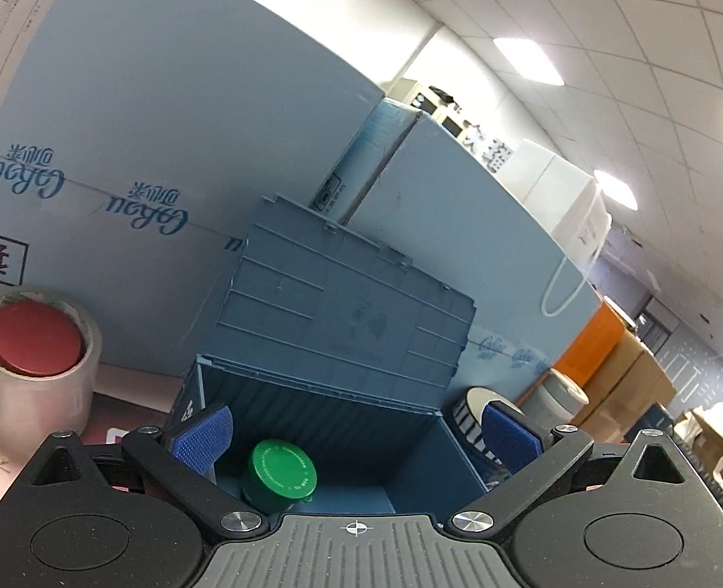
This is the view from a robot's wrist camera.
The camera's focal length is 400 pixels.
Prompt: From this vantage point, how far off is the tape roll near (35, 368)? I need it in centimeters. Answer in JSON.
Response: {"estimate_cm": 15.5}

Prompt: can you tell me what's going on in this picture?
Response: a gripper is facing an open blue plastic bin with a round green-topped object inside, with big boxes behind it and a ceiling with bright lights above.

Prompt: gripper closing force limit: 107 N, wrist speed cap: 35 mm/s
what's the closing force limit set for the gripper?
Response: 107 N

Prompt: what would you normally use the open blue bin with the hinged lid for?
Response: storing or carrying things

